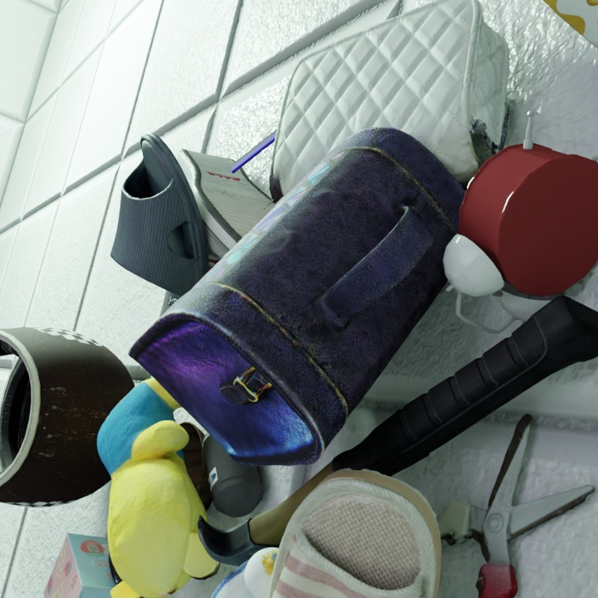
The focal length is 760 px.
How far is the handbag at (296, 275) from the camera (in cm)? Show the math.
Opposite edges: (202, 426), (454, 177)
Physical size ≈ 23.9 cm
Size in the image = sqrt((454 - 202)^2 + (426 - 177)^2) = 354 px
Depth = focal length * physical size / size in the image = 760 * 23.9 / 354 = 51.3 cm
